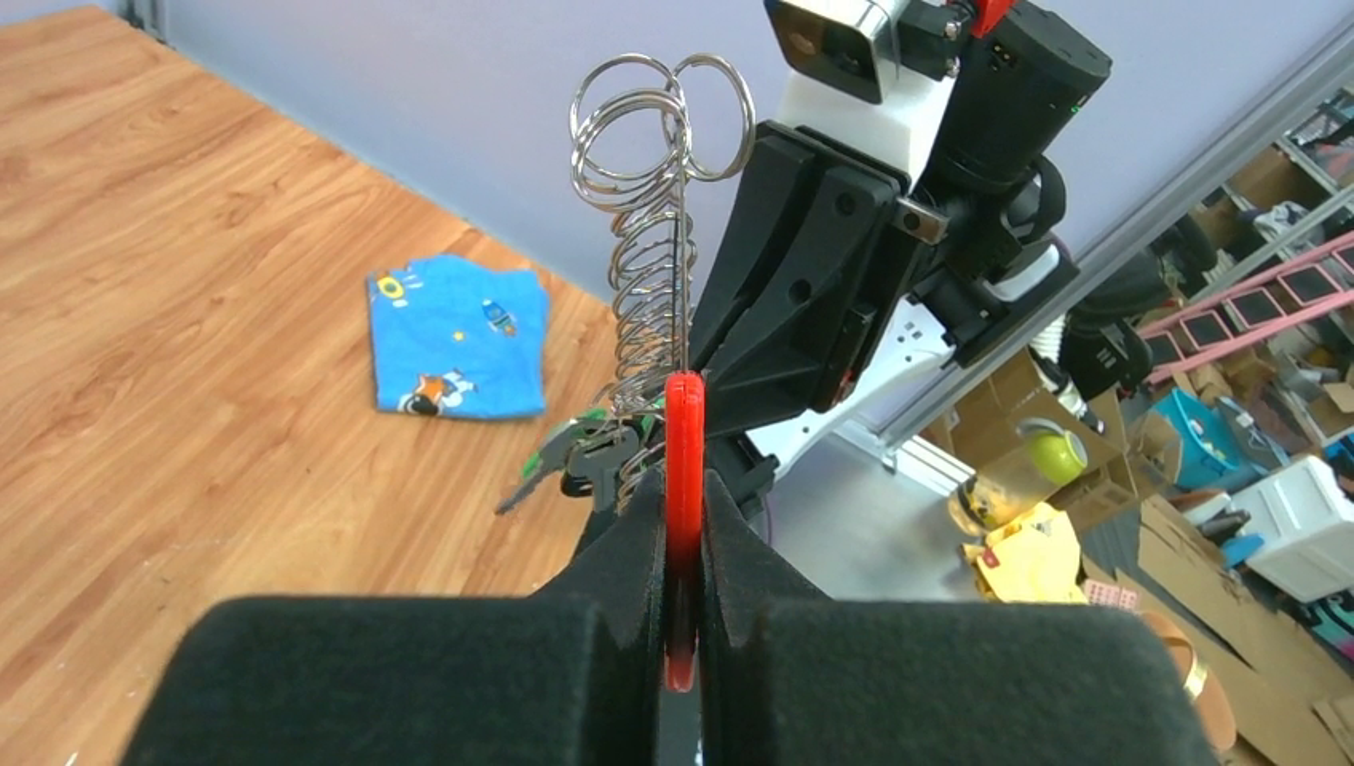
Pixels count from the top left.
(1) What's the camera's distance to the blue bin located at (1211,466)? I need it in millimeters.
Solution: Roughly 2810 millimeters.
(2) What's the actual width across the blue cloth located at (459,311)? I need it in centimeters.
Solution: Around 15.9 centimeters, I'd say.
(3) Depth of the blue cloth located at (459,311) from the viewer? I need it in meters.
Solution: About 0.682 meters from the camera.
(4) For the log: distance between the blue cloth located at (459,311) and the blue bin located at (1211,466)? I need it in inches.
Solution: About 126.7 inches.
